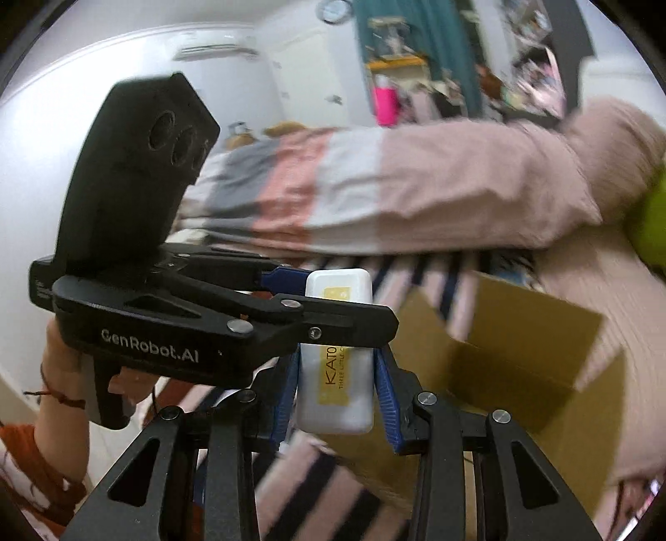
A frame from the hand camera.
- camera-to-point x=312, y=482 distance: 23 cm
- far object point x=201, y=401 vs point x=311, y=123: point x=311, y=123
- point x=421, y=324 vs point x=190, y=194 closest: point x=421, y=324
- point x=341, y=504 depth value: 20 cm
- point x=312, y=65–point x=311, y=123 distance: 83 cm
